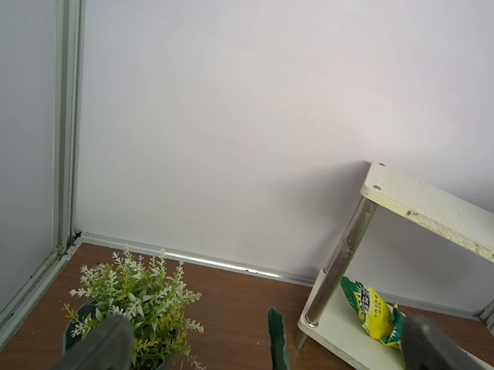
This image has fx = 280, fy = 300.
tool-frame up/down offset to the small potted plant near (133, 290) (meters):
0.199 down
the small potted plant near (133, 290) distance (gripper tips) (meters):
0.310
